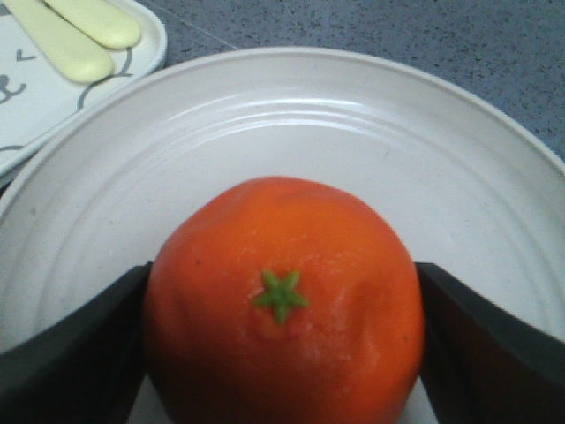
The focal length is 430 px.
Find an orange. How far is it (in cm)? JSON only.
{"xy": [283, 315], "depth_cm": 7.9}
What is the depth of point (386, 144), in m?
0.175
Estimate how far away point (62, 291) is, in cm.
13.0
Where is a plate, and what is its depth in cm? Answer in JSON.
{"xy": [468, 187], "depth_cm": 16.8}
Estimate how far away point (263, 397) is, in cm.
7.9
